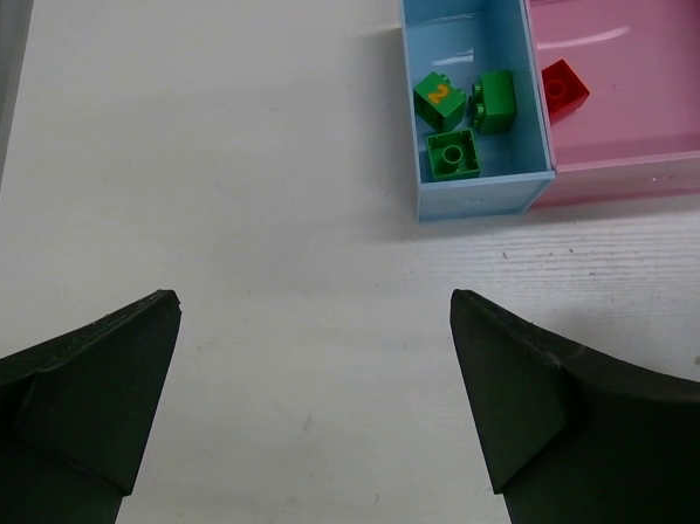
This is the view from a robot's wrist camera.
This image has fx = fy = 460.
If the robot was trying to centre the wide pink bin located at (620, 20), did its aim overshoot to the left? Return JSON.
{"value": "yes"}

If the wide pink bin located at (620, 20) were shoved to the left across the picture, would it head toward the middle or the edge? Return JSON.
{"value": "the middle"}

